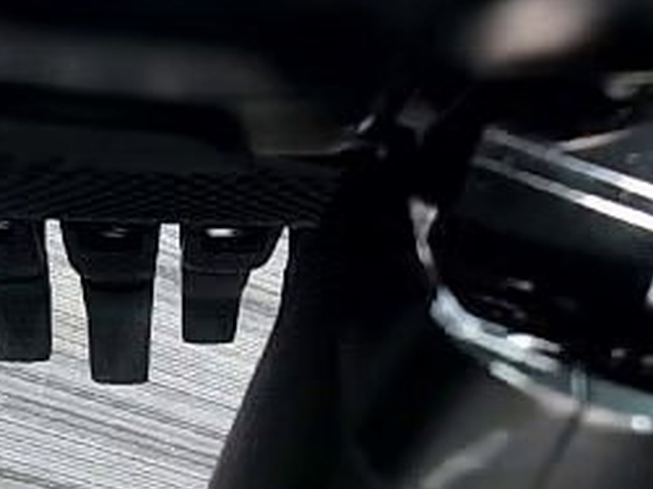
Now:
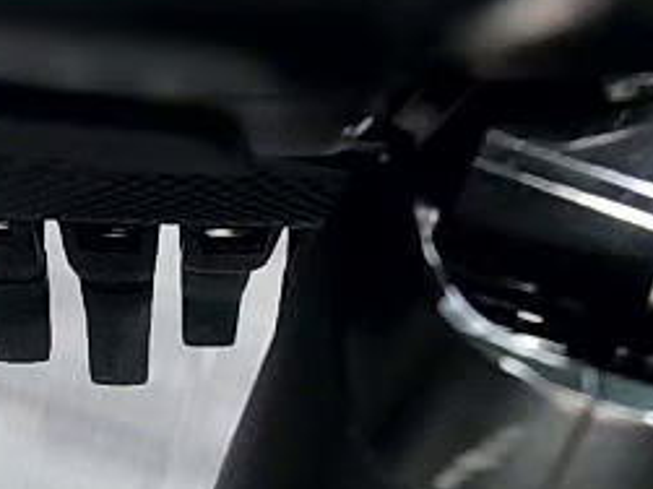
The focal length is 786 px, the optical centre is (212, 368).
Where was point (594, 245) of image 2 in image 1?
on the gripper
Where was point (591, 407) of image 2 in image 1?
on the gripper
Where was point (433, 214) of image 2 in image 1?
on the gripper
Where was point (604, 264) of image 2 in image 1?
on the gripper
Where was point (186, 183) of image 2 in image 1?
on the gripper
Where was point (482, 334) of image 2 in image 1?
on the gripper
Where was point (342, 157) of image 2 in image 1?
on the gripper
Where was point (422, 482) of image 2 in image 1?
on the gripper
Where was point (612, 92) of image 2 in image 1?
on the gripper
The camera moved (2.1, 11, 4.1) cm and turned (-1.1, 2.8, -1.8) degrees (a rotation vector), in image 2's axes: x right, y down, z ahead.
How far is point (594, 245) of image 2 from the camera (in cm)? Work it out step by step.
Same point in image 1: it moves with the camera, so can't triangulate
Depth by eye ≈ 6.3 cm
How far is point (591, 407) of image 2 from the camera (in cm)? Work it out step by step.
Same point in image 1: it moves with the camera, so can't triangulate
Depth by eye ≈ 6.0 cm
